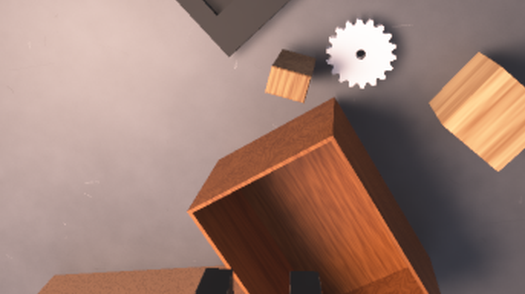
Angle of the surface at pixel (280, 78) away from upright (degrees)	89
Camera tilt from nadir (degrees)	24
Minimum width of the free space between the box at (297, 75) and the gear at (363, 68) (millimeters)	8
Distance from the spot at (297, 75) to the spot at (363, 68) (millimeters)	68
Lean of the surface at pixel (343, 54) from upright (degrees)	90
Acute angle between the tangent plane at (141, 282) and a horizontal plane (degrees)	90
